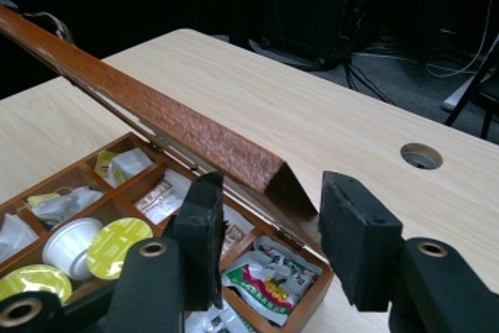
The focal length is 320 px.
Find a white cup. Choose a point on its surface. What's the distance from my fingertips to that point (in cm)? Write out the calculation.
Where the fingertips would meet: at (269, 199), depth ≈ 11.2 cm
White cup: at (66, 249), depth ≈ 25.6 cm
Ahead = object depth - fingertip depth = 25.6 - 11.2 = 14.4 cm
Right of the fingertips ≈ -15.3 cm
Down from the fingertips ≈ 5.1 cm
Total distance = √(ahead² + right² + down²) = √(14.4² + (-15.3)² + 5.1²) = 21.6 cm
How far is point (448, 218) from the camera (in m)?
0.327
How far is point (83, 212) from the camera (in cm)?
27.8
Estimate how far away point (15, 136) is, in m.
0.432
